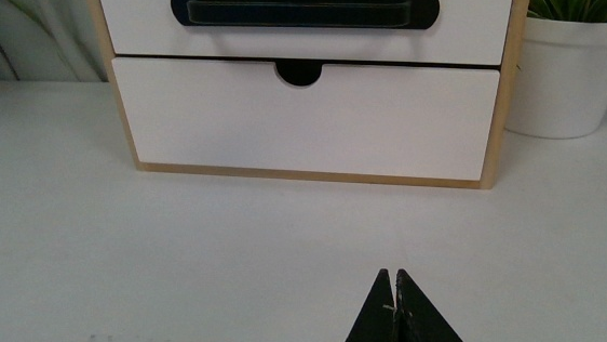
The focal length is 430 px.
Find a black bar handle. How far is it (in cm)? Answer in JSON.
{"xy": [265, 7], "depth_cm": 30.4}
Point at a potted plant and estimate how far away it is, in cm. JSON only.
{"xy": [569, 79], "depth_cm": 44.7}
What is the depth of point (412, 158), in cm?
38.6
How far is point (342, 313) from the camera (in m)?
0.279
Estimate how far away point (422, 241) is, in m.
0.340
